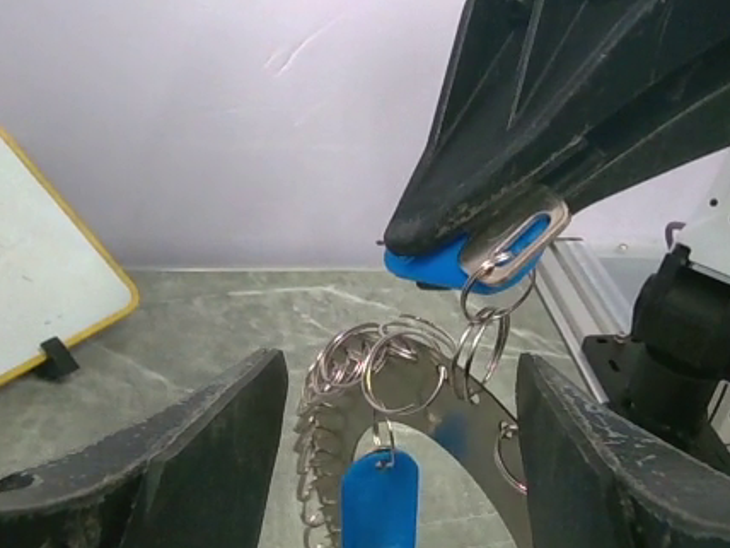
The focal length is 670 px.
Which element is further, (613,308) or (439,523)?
(613,308)

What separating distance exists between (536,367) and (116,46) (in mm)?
603

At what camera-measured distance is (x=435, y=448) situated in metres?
0.497

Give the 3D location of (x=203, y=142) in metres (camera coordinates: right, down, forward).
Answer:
(-0.157, -0.129, 0.677)

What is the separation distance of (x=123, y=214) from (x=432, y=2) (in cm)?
37.5

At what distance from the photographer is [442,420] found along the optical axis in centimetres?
16.3

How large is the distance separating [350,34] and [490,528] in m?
0.451

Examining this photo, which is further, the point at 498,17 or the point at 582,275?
the point at 582,275

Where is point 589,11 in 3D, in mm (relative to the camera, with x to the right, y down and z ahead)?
(52, -60, 150)

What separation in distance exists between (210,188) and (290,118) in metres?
0.112

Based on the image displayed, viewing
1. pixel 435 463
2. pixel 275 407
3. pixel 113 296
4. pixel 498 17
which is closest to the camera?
pixel 275 407

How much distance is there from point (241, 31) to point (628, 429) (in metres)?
0.604

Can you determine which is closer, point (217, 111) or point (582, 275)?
point (217, 111)

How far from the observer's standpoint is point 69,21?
611 mm

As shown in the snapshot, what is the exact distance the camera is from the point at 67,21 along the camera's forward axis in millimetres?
611

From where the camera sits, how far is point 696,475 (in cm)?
7.7

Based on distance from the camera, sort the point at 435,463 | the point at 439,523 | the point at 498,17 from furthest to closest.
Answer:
the point at 435,463 > the point at 439,523 > the point at 498,17

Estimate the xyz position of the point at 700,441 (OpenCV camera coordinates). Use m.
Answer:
(0.261, 0.130, 0.494)

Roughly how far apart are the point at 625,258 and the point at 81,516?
0.765 metres

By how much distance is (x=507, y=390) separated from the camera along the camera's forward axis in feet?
1.818

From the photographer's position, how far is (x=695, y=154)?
137mm

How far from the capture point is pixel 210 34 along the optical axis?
625 millimetres

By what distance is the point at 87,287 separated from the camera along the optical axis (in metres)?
0.572
